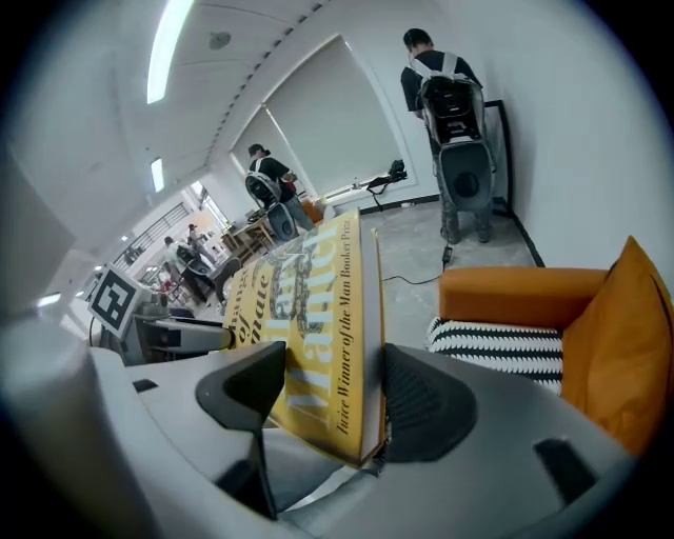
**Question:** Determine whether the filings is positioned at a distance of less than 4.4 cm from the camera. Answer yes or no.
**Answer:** I don't see any filings in this image.

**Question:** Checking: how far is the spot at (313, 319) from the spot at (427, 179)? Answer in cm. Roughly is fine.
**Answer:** around 224 cm

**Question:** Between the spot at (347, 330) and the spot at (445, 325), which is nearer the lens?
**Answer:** the spot at (347, 330)

